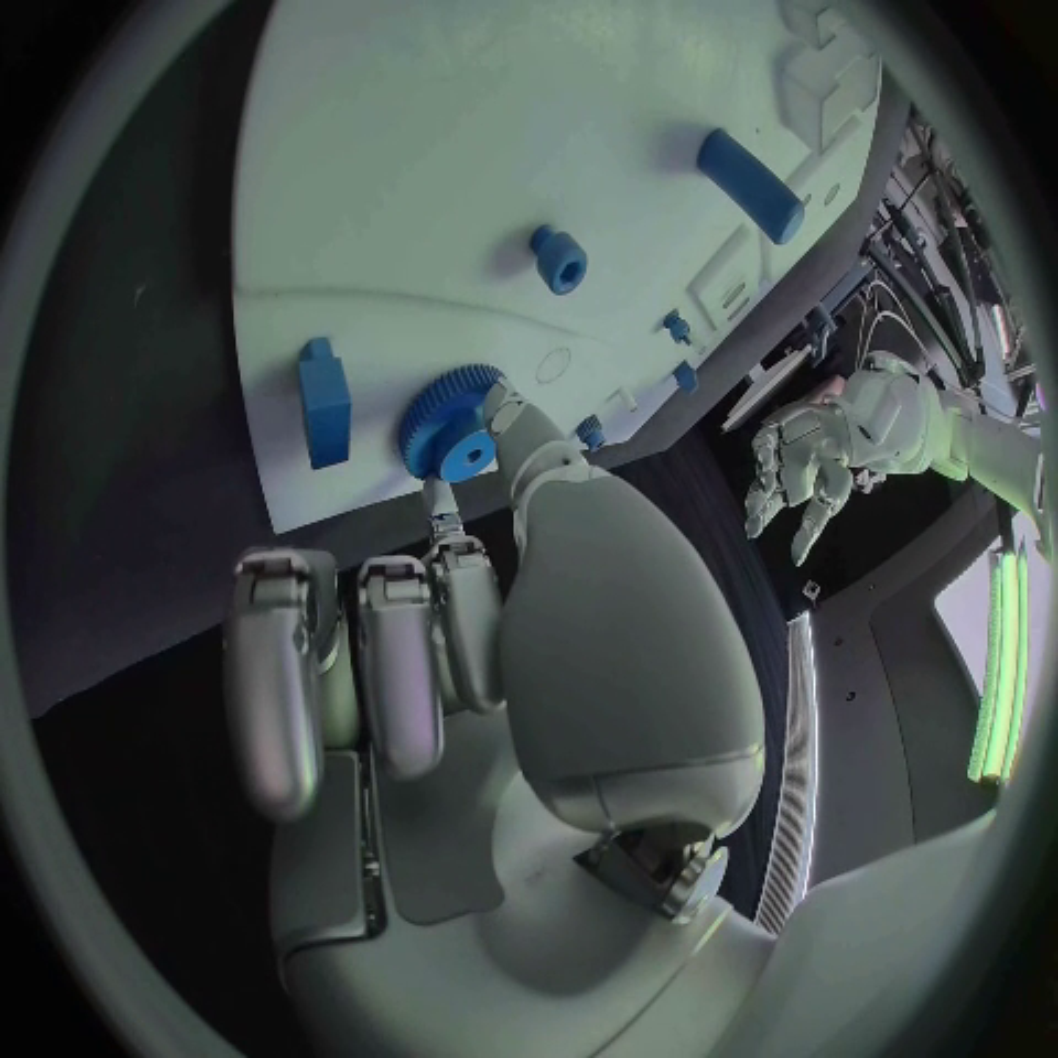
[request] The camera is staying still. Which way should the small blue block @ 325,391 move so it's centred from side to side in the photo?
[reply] right
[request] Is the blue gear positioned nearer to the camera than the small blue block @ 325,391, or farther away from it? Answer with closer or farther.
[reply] farther
